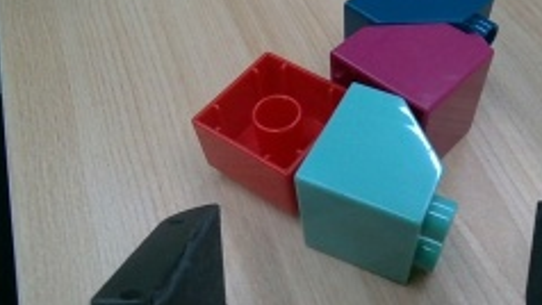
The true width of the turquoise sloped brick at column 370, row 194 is 3.4 cm.
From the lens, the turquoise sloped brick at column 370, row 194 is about 10.3 cm away.
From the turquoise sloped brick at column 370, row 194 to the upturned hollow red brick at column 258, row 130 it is 3.9 cm.
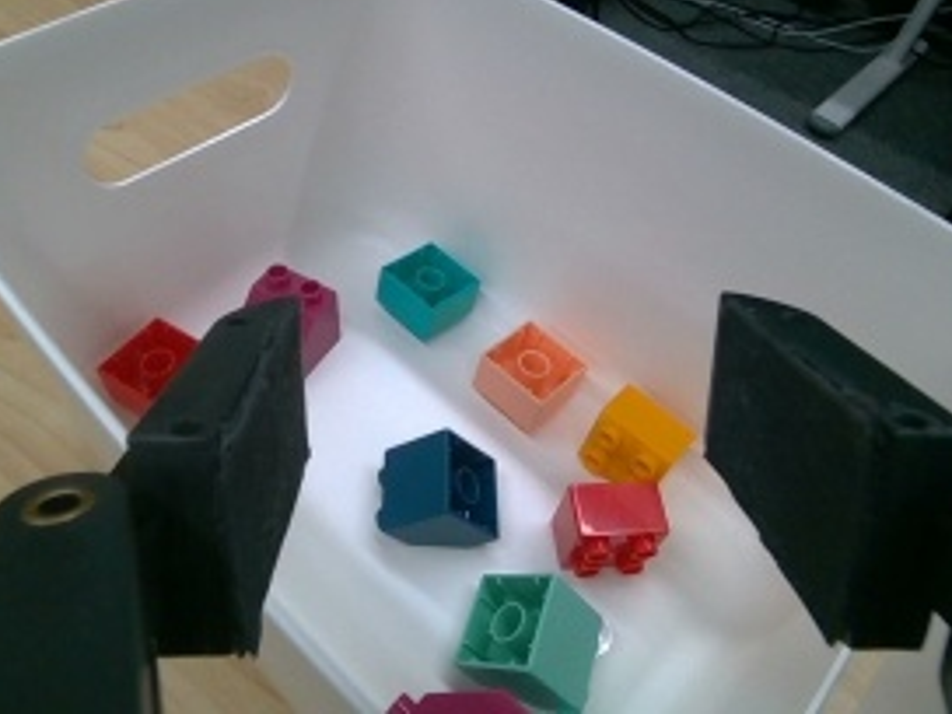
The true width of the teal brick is 3.7 cm.
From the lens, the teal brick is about 32.0 cm away.
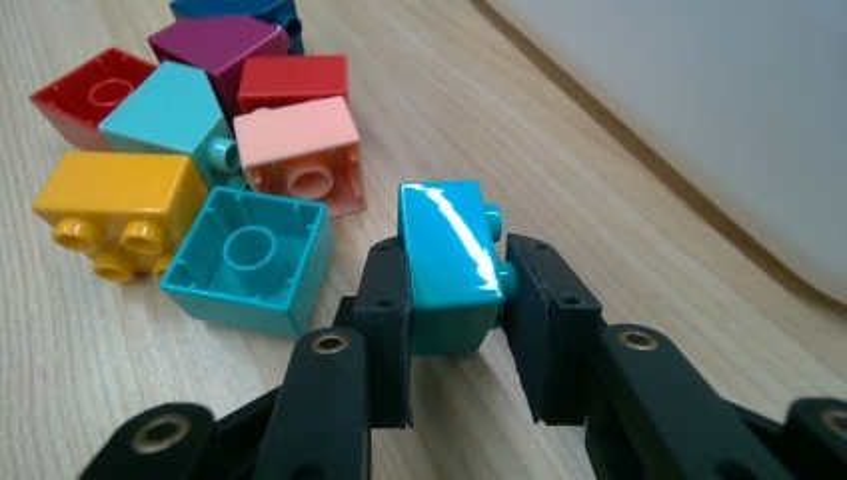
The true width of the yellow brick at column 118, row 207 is 3.4 cm.
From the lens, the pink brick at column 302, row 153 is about 11.4 cm away.
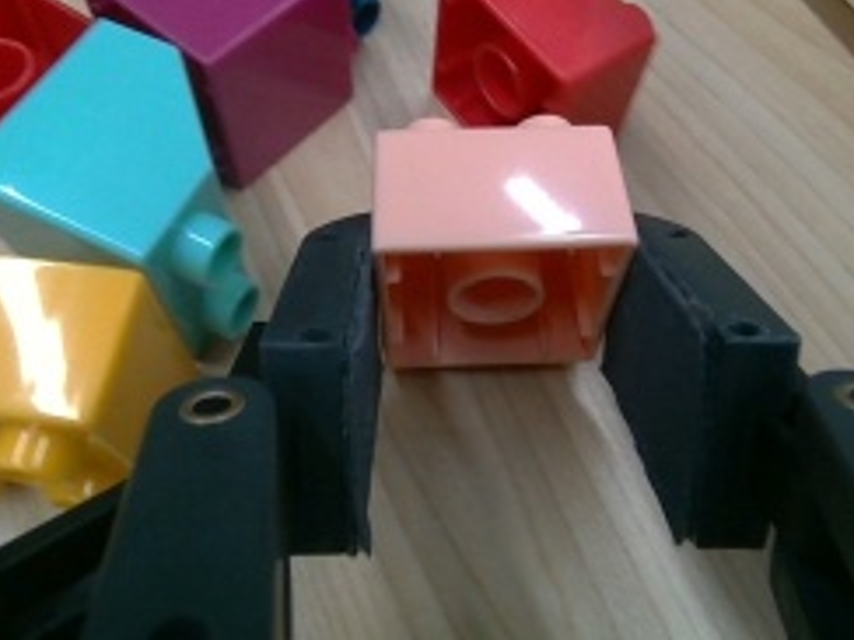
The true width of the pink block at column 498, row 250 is 2.7 cm.
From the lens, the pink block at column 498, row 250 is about 7.8 cm away.
